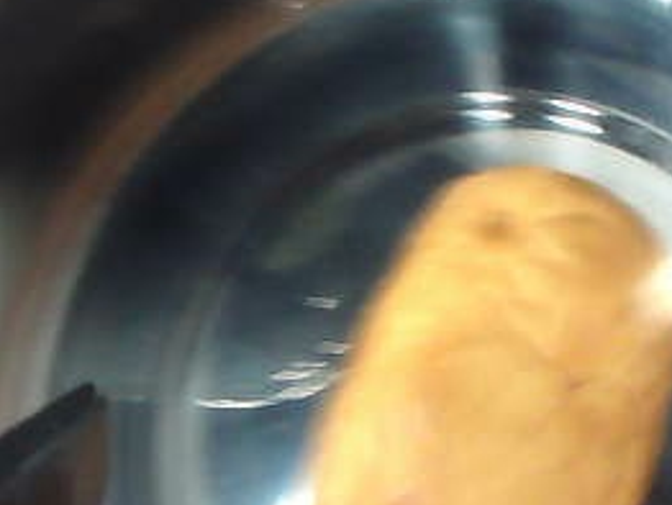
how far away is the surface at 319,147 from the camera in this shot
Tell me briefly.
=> Looking through the camera, the surface at 319,147 is about 25.1 centimetres away.
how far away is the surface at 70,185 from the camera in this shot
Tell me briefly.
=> Looking through the camera, the surface at 70,185 is about 24.1 centimetres away.
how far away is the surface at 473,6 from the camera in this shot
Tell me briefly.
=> Looking through the camera, the surface at 473,6 is about 23.3 centimetres away.
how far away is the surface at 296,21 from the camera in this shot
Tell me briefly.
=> Looking through the camera, the surface at 296,21 is about 24.0 centimetres away.
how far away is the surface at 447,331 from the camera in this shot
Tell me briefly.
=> Looking through the camera, the surface at 447,331 is about 17.7 centimetres away.
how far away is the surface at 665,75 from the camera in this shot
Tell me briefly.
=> Looking through the camera, the surface at 665,75 is about 22.4 centimetres away.
